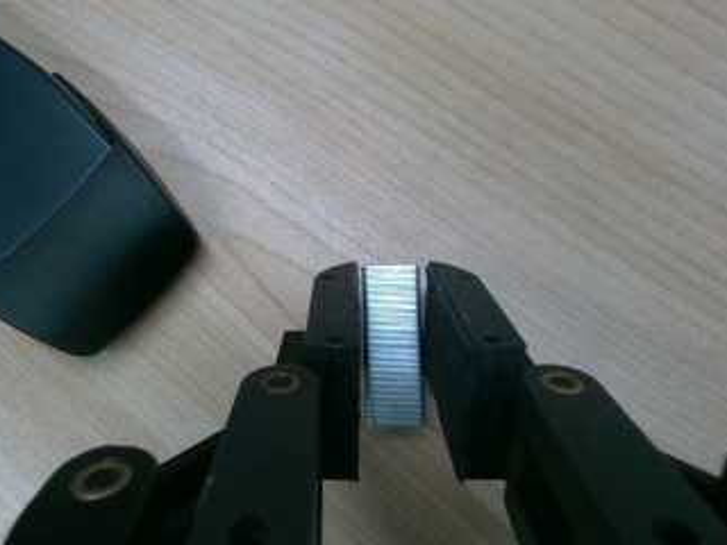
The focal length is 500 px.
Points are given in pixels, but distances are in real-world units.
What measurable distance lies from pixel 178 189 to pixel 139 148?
0.65 inches

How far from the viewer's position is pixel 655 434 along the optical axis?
111 millimetres

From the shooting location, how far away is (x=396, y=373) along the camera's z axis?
9.4 cm

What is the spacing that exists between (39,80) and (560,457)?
134 millimetres

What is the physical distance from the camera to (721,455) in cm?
11.0

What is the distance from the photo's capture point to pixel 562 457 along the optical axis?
5.7 centimetres

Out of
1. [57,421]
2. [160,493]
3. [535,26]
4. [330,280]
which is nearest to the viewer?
[160,493]

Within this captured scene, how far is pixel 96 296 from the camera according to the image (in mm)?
108

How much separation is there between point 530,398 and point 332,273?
4.3 centimetres

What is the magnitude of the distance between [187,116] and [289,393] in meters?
0.094

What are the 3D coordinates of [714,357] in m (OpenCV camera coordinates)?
(0.081, 0.020, 0.115)

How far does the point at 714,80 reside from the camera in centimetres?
13.1

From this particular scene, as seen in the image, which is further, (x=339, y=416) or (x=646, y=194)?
(x=646, y=194)

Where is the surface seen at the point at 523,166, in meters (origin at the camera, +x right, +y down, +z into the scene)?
(0.041, -0.027, 0.126)

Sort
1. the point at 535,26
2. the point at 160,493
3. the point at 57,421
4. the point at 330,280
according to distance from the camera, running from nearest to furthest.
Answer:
the point at 160,493, the point at 330,280, the point at 57,421, the point at 535,26

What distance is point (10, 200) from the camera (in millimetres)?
108

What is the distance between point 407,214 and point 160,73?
79mm

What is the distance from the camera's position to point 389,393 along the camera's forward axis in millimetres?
93

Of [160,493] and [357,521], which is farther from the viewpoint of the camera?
[357,521]

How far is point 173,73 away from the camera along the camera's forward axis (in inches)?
5.28

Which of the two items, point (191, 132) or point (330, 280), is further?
point (191, 132)

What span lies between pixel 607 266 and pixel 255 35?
0.111 m

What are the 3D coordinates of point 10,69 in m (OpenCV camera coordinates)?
(-0.085, -0.049, 0.116)
